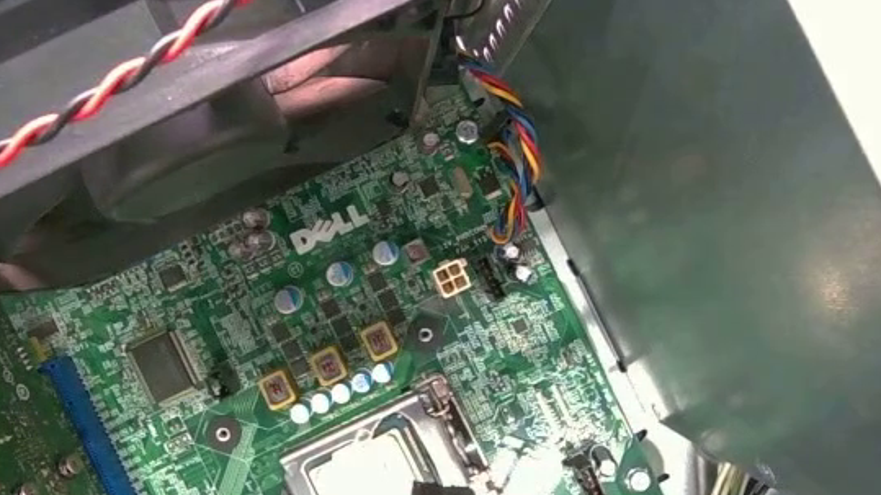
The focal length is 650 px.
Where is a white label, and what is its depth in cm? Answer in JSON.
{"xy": [326, 231], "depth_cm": 22.0}
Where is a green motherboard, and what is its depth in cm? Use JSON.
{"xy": [335, 347], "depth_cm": 21.5}
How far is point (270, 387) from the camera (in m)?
0.211
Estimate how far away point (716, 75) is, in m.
0.103
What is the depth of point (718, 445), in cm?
17.9
